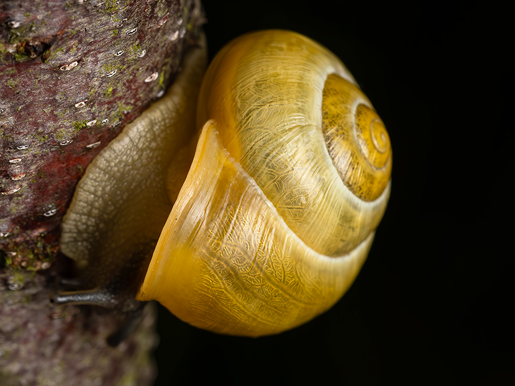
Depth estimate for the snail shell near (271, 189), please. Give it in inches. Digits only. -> 1.5
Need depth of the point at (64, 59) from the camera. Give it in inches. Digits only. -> 1.2
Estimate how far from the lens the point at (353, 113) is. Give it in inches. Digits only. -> 1.6
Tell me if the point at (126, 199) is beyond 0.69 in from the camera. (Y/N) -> Y
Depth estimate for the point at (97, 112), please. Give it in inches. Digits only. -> 1.4
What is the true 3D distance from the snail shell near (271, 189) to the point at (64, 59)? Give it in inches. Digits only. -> 0.6
